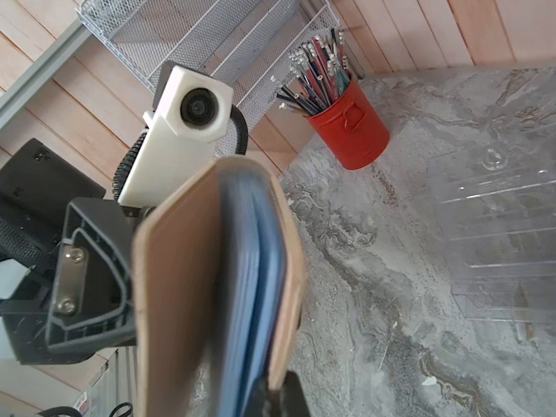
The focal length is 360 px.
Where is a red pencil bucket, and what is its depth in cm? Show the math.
Pixel: (351, 128)
Endpoints: (334, 103), (376, 158)
Span in the image = √((376 - 334)² + (158 - 103)²) = 69 px
Actual span ≈ 11.0 cm
Distance from the camera = focal length · actual span / span in the image = 360 · 11.0 / 69 = 57.4 cm
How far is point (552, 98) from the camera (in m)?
0.408
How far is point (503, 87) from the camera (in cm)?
47.0
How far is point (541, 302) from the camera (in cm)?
29.3
